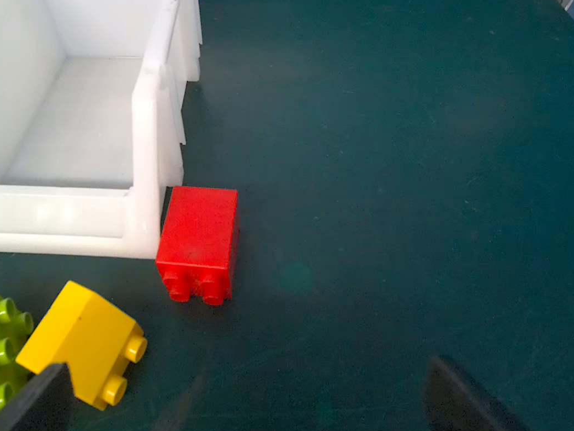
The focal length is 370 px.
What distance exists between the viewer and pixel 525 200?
0.237 metres

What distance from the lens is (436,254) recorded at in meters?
0.211

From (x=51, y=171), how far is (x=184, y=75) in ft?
0.346

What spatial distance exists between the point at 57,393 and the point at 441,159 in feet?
0.764

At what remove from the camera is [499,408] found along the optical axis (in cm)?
8.5

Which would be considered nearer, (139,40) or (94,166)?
(94,166)

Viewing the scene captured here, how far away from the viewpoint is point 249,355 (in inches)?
6.79

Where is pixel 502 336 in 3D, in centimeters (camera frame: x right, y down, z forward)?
(9.5, 5.0, 19.2)

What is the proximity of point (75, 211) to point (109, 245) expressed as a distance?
0.068 feet

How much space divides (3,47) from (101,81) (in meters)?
0.069

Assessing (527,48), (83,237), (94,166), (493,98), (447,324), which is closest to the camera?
(83,237)

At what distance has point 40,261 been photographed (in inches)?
7.20

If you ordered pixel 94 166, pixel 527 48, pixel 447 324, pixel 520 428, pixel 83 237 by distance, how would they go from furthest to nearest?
pixel 527 48 > pixel 94 166 > pixel 447 324 > pixel 83 237 > pixel 520 428

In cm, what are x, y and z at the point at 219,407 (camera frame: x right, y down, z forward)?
(-3.0, 7.4, 16.0)

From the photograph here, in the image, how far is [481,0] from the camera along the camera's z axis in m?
0.366

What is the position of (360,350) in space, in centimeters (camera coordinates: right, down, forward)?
(3.1, 5.5, 17.9)

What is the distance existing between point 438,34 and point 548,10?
12.2cm

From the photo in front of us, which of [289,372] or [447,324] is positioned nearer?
[289,372]

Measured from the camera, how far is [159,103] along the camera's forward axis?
0.160 m

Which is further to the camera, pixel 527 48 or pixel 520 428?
pixel 527 48

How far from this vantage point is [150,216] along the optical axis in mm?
161

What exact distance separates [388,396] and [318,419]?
1.22 inches

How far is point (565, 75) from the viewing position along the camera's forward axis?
1.008 ft
